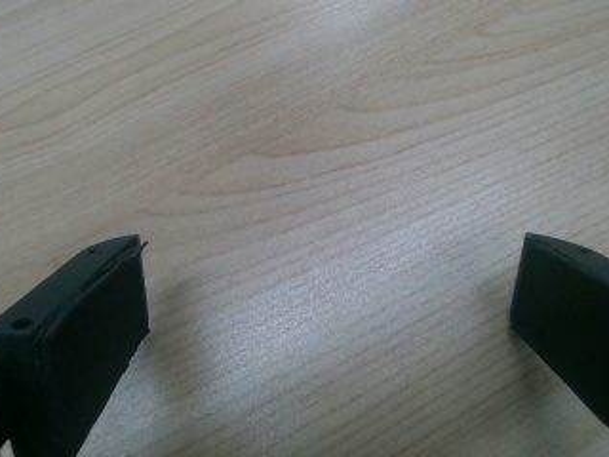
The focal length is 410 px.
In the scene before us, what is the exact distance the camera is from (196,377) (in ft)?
0.321

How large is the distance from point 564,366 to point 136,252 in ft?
0.275

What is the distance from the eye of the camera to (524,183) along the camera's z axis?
11.6cm

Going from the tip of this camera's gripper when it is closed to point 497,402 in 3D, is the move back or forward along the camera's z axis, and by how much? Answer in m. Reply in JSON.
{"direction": "back", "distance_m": 0.019}

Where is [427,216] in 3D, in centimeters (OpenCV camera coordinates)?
(3.3, -0.3, 11.2)

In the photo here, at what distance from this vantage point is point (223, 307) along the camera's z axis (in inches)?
4.09

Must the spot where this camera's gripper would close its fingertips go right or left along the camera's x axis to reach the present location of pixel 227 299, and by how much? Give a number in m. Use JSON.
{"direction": "left", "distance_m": 0.024}

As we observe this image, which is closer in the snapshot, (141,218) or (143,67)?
(141,218)

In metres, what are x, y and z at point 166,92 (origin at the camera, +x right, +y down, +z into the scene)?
(-0.044, -0.044, 0.130)

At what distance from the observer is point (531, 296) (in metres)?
0.083

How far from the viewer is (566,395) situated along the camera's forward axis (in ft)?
0.314

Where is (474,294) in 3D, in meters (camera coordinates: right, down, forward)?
(0.042, 0.016, 0.104)

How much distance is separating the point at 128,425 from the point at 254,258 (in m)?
0.050

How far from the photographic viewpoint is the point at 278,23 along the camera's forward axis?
140 mm

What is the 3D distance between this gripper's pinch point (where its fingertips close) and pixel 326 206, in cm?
1.4

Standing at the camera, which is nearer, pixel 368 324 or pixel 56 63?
pixel 368 324

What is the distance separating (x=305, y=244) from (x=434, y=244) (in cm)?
3.4

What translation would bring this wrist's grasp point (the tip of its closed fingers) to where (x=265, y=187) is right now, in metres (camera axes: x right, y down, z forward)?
(-0.015, -0.019, 0.003)

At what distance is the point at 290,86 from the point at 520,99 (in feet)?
0.227

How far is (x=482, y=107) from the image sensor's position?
0.411 feet

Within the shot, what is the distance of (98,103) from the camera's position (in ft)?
0.423

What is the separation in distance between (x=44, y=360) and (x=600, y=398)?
3.43 inches

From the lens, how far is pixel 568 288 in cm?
7.4

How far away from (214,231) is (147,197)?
23mm

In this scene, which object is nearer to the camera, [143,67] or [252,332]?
[252,332]
